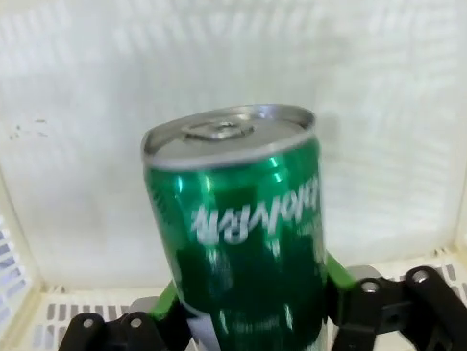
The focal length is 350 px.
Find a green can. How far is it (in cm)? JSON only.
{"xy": [233, 173], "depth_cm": 8.7}
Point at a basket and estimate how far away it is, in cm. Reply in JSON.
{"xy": [77, 34], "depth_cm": 19.1}
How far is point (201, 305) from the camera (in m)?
0.099
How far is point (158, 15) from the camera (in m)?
0.189
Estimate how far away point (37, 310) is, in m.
0.238
